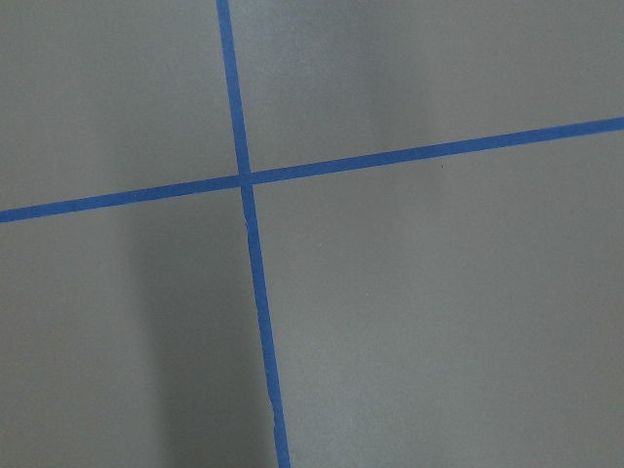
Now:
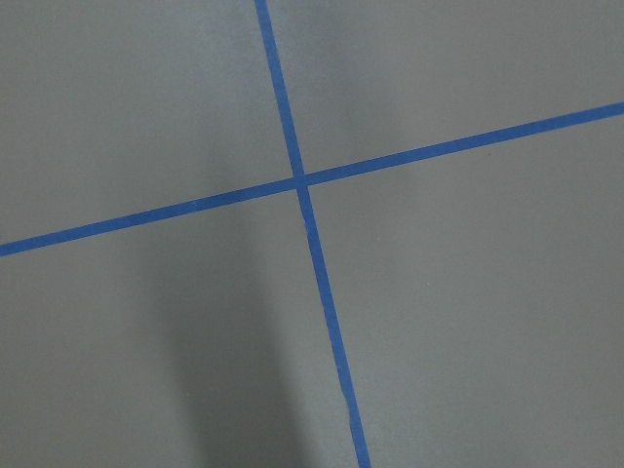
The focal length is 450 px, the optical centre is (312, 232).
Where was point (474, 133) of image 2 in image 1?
[427, 145]
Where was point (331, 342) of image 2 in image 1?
[263, 346]
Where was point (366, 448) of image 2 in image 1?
[288, 455]
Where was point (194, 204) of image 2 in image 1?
[135, 193]
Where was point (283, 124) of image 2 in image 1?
[233, 119]
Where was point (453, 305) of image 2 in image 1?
[390, 320]
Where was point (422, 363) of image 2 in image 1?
[353, 375]
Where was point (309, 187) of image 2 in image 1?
[254, 186]
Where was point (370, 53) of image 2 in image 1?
[329, 53]
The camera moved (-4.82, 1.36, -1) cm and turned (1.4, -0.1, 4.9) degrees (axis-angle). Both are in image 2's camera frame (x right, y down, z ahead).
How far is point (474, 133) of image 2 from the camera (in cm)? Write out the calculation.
In image 1: (427, 145)
Lens distortion: small
Corrected for the turn = (427, 145) rotated by (-1.4, 0.1, -4.9) degrees = (420, 147)
Shift in x = 420 - 474 = -54 px
Pixels from centre = 420 - 312 = 108 px
Depth = (focal length · move right - pixels from centre · move ahead) / shift = (450 · (-4.82) - 108 · (-1)) / (-54) = (-2169 - (-108)) / (-54) = -2061 / (-54) = 38.2 cm
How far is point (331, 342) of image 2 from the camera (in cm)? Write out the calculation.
In image 1: (263, 346)
Lens distortion: small
Corrected for the turn = (263, 346) rotated by (-1.4, 0.1, -4.9) degrees = (274, 362)
Shift in x = 274 - 331 = -57 px
Pixels from centre = 274 - 312 = -38 px
Depth = (focal length · move right - pixels from centre · move ahead) / shift = (450 · (-4.82) - (-38) · (-1)) / (-57) = (-2169 - 38) / (-57) = -2207 / (-57) = 38.7 cm
